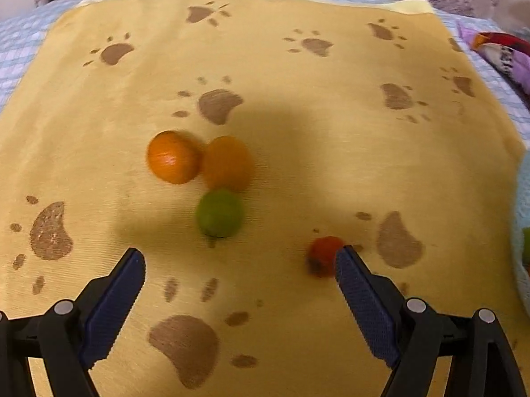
Q: Based on the image, is the green lime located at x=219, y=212 less than 0.01 m across? Yes or no?
A: No
Q: Going by the photo, to move the green lime to where the red fruit located at x=323, y=250 is, would you go right or left?
A: Right
